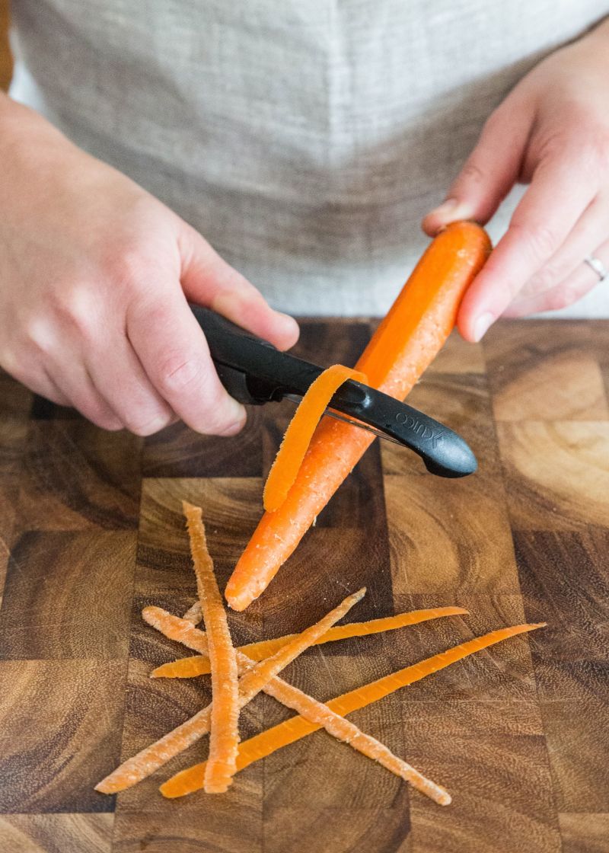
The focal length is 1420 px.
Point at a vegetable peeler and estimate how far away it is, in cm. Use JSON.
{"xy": [349, 403], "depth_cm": 47.7}
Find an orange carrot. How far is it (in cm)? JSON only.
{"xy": [382, 372], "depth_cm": 53.1}
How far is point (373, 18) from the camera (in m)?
0.564
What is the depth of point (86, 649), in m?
0.484
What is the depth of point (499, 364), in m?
0.583
